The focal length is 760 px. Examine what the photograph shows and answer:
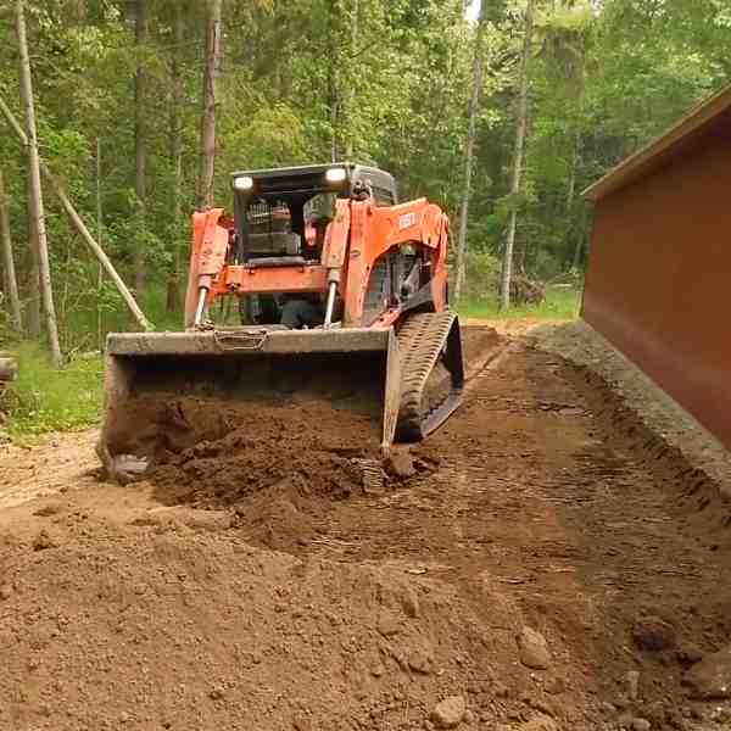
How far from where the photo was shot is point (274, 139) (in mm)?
13188

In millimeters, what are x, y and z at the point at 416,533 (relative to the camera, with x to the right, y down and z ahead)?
(293, 970, 4422)

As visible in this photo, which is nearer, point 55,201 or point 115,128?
point 55,201

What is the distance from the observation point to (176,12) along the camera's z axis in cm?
1515

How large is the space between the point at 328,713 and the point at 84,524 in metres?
2.02

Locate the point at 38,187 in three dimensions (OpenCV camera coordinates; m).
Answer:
(-4.47, -2.44, 10.45)

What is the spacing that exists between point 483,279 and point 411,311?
1947cm

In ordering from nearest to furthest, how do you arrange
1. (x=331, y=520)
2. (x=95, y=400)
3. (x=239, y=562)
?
(x=239, y=562) < (x=331, y=520) < (x=95, y=400)

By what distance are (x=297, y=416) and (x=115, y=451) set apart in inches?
51.7

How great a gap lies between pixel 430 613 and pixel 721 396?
386 cm

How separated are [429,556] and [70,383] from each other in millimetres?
6423

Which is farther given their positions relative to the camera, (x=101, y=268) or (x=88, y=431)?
(x=101, y=268)

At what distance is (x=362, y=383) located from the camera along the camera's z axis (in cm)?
568

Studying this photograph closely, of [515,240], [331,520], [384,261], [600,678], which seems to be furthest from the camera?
[515,240]

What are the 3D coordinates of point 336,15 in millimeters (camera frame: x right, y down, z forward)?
(-636, -7776, 16953)

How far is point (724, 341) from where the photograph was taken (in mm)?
6238

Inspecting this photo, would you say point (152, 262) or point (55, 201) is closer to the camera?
point (55, 201)

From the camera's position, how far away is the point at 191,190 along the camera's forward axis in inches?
694

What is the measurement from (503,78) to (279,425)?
24.3 meters

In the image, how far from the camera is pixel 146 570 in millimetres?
3586

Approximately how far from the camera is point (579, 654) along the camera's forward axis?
321cm

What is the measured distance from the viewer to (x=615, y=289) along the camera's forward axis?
1183 centimetres

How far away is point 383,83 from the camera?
1961 cm
